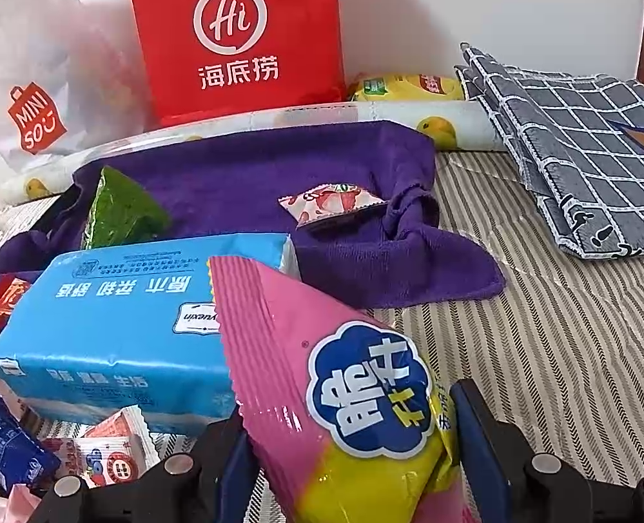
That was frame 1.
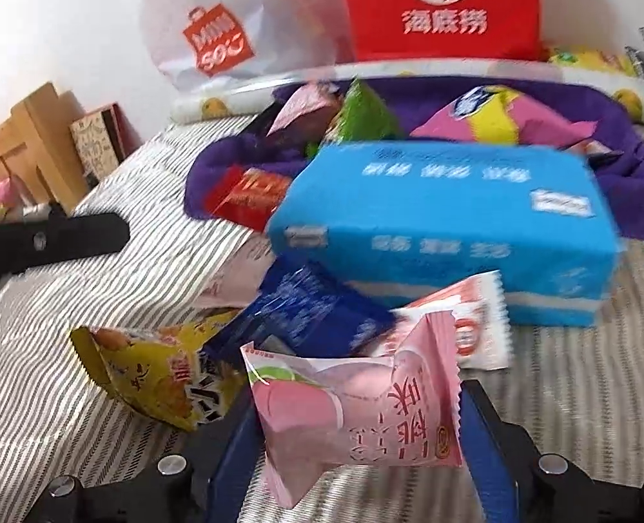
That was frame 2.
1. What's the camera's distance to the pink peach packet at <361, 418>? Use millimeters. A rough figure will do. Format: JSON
{"estimate_mm": 95}
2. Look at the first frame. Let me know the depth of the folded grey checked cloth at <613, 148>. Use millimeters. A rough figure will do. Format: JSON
{"estimate_mm": 300}
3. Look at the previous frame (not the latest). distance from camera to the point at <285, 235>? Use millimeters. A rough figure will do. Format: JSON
{"estimate_mm": 189}
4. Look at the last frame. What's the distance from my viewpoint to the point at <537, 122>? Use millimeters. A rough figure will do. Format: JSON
{"estimate_mm": 225}
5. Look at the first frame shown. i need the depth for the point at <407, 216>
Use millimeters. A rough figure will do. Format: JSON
{"estimate_mm": 228}
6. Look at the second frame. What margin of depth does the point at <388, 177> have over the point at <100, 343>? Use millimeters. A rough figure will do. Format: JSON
{"estimate_mm": 43}
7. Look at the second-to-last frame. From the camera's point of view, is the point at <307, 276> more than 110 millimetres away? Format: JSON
{"estimate": true}
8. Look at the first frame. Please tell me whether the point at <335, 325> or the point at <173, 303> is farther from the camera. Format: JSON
{"estimate": "point at <173, 303>"}
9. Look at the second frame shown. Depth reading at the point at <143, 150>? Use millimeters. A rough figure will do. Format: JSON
{"estimate_mm": 491}
